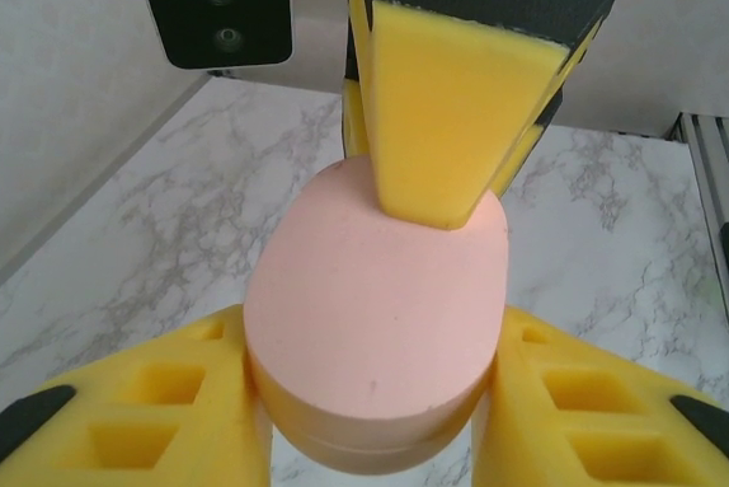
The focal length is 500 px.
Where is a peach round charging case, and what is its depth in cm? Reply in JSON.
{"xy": [374, 310], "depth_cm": 7.1}
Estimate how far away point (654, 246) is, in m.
0.516
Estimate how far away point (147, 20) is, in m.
0.703
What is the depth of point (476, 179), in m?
0.084
